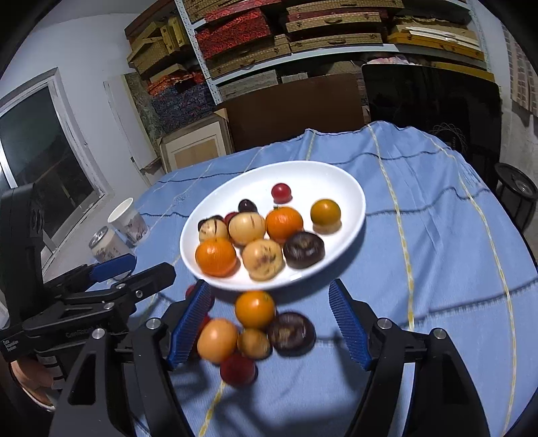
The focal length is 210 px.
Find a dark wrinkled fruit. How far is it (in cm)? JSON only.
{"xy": [303, 248], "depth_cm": 20.7}
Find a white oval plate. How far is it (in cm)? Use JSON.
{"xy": [312, 181], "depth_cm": 32.5}
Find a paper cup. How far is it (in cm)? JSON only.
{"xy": [126, 219], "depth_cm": 33.5}
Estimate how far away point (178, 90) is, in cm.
121.7
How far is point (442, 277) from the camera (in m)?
0.152
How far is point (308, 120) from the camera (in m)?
1.085
